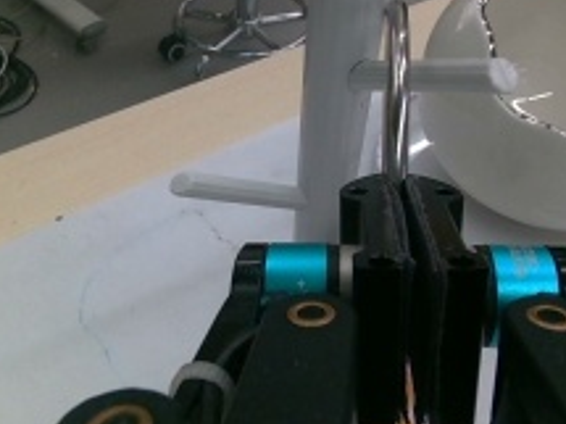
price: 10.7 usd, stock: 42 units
Query: Which is further off, the surface at [251, 259] or the surface at [459, 61]?
Result: surface at [459, 61]
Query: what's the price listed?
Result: the listed price is 10.7 usd.
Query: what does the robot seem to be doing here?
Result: it seems to be hanging something with a metal loop on a rack, or taking it off.
Query: How far into the scene is the peg at [433, 77], counting from the camera? Use centimetres.
Result: 12.0
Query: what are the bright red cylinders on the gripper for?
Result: they're blue, not red
Query: At what distance from the camera does the surface at [206, 140] appear? Use centimetres.
Result: 35.3
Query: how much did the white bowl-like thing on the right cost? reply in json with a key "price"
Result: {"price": "can't tell from the photo"}
